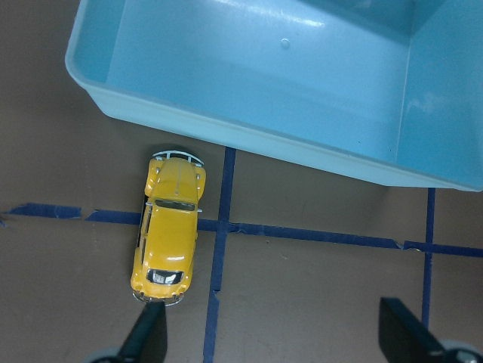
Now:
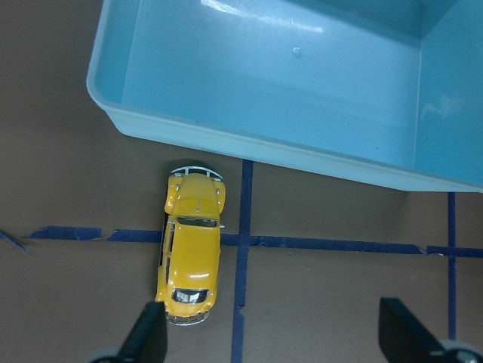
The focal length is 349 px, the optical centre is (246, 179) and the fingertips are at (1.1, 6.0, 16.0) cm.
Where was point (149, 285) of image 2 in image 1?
[126, 266]
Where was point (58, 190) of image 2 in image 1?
[39, 168]
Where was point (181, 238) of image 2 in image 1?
[158, 220]
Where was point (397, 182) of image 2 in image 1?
[378, 176]
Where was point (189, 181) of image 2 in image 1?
[170, 165]
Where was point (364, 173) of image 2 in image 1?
[346, 166]
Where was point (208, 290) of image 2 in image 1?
[183, 272]
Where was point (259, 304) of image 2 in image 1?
[235, 289]
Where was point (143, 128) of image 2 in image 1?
[127, 110]
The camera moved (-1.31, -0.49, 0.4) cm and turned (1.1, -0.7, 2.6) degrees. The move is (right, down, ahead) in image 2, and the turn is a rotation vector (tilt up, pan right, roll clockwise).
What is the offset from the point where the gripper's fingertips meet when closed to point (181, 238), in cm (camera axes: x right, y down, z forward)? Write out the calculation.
In image 1: (158, 220)
Lens distortion: small
Corrected for the turn = (158, 220) rotated by (-1.1, 0.7, -2.6) degrees = (164, 231)
Shift in x = 164 - 181 = -17 px
Pixels from centre = 164 - 246 = -82 px
Depth = (focal length * move right - pixels from centre * move ahead) / shift = (349 * (-1.31) - (-82) * 0.4) / (-17) = (-457.19 - (-32.8)) / (-17) = -424.39 / (-17) = 25.0 cm
Right of the camera = (x - centre x) * depth / focal length = (181 - 246) * 25.0 / 349 = -4.7 cm
Down from the camera = (y - centre y) * depth / focal length = (238 - 179) * 25.0 / 349 = 4.2 cm
From the fingertips = (right, down, depth) - fingertips = (-4.7, 4.2, 25.0) - (1.1, 6.0, 16.0) = (-5.8, -1.8, 9.0) cm
Between the fingers? no
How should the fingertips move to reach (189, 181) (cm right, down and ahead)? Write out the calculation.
In image 1: (170, 165)
Lens distortion: small
Corrected for the turn = (170, 165) rotated by (-1.1, 0.7, -2.6) degrees = (174, 175)
Shift in x = 174 - 189 = -15 px
Pixels from centre = 174 - 246 = -72 px
Depth = (focal length * move right - pixels from centre * move ahead) / shift = (349 * (-1.31) - (-72) * 0.4) / (-15) = (-457.19 - (-28.8)) / (-15) = -428.39 / (-15) = 28.6 cm
Right of the camera = (x - centre x) * depth / focal length = (189 - 246) * 28.6 / 349 = -4.7 cm
Down from the camera = (y - centre y) * depth / focal length = (181 - 179) * 28.6 / 349 = 0.2 cm
From the fingertips = (right, down, depth) - fingertips = (-4.7, 0.2, 28.6) - (1.1, 6.0, 16.0) = (-5.8, -5.8, 12.6) cm
Between the fingers? no
